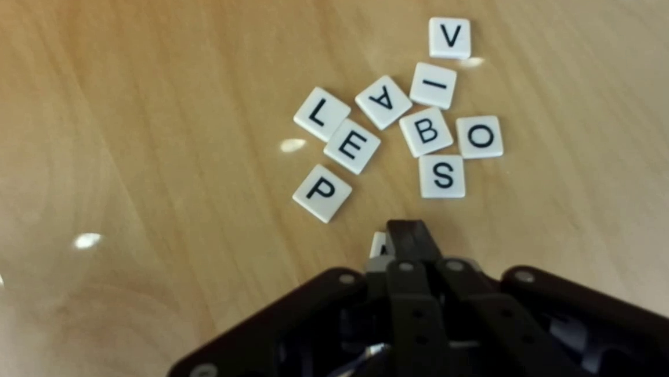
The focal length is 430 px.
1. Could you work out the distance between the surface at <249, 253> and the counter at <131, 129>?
7.4 cm
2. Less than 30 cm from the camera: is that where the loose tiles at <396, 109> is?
yes
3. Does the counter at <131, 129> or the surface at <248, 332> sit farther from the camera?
the counter at <131, 129>
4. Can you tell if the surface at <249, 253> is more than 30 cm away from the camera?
no
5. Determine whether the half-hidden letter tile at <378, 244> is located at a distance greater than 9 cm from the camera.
yes
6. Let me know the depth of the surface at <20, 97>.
18.4 cm
